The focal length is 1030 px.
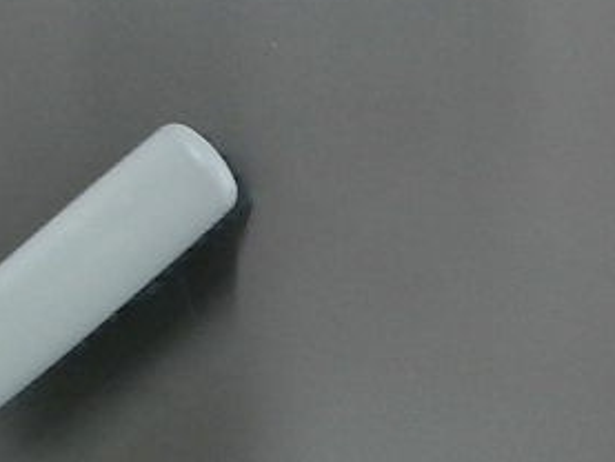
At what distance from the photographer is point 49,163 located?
41.1 cm

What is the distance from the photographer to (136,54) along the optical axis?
0.412 metres

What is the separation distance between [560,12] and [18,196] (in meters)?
0.229

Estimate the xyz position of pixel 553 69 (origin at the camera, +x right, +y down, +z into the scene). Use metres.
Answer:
(0.097, -0.064, 0.410)

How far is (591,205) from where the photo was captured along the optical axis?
1.338 ft

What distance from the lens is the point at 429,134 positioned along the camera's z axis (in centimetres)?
40.9

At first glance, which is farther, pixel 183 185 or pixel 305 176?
pixel 305 176

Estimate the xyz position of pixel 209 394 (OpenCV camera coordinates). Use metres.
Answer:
(-0.039, 0.064, 0.407)

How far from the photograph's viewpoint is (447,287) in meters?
0.407

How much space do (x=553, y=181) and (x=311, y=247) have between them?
9.8 cm

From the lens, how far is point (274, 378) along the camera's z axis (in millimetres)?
407

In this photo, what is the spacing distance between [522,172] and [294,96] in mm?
95

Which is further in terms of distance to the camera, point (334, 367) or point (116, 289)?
point (334, 367)

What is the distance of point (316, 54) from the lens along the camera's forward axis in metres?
0.411

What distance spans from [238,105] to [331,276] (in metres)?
0.078

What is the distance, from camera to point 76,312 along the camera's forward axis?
0.357m

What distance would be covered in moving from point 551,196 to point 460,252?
42 millimetres

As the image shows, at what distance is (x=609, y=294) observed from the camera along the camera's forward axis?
1.334ft

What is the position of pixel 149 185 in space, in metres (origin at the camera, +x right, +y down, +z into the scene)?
(-0.055, -0.016, 0.357)
